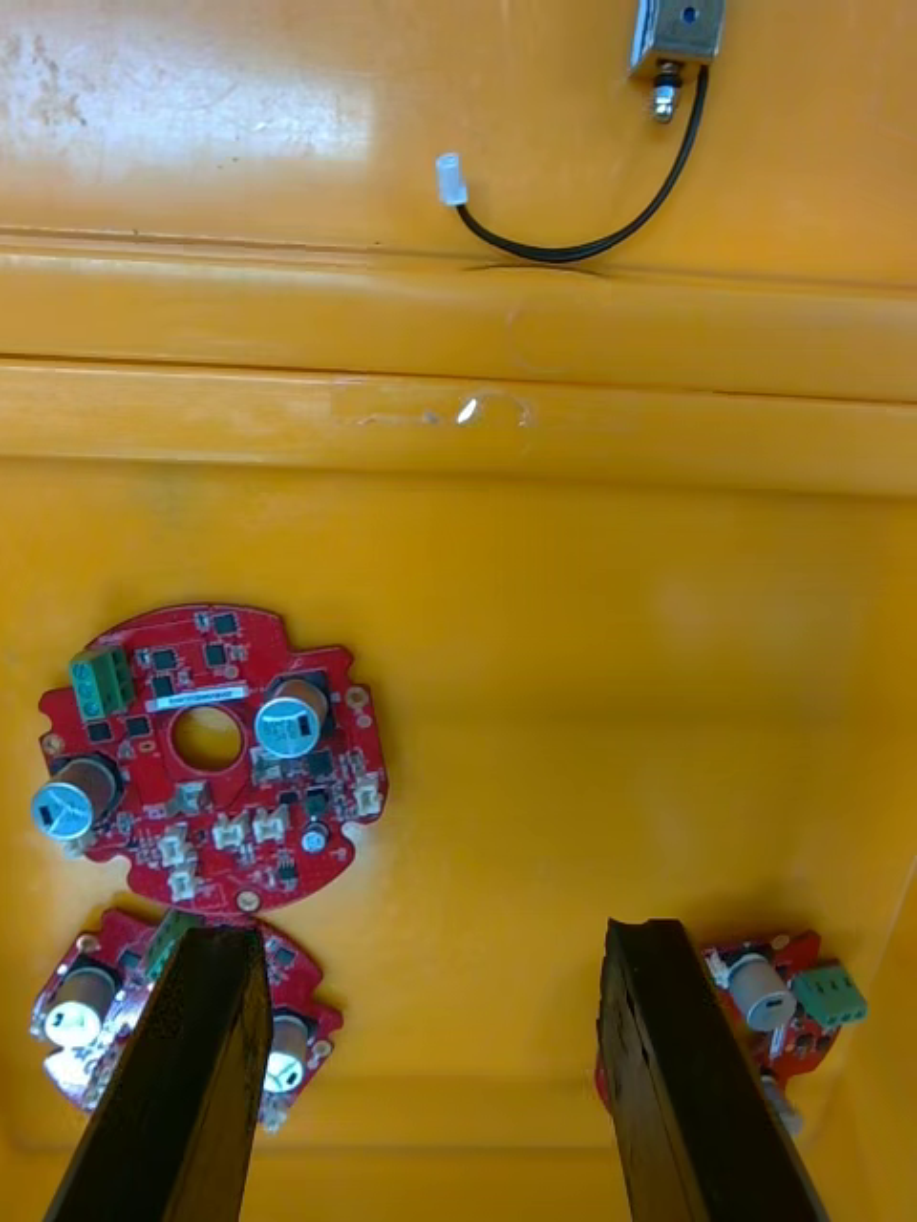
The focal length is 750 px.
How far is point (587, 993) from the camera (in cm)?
25.0
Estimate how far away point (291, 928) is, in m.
0.24
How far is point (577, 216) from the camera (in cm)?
16.4
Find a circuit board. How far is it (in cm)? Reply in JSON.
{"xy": [211, 753], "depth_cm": 20.6}
